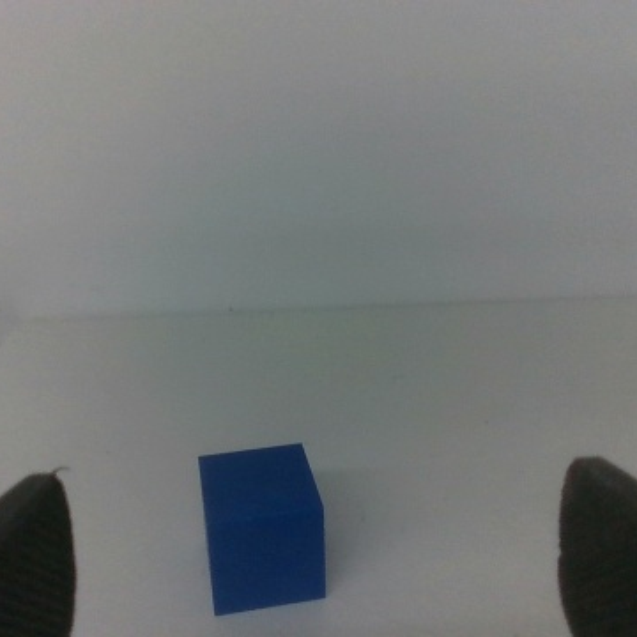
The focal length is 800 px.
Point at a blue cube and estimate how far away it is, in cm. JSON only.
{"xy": [260, 528], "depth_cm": 32.8}
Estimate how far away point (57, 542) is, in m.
0.112
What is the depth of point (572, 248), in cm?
62.3
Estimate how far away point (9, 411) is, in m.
0.512
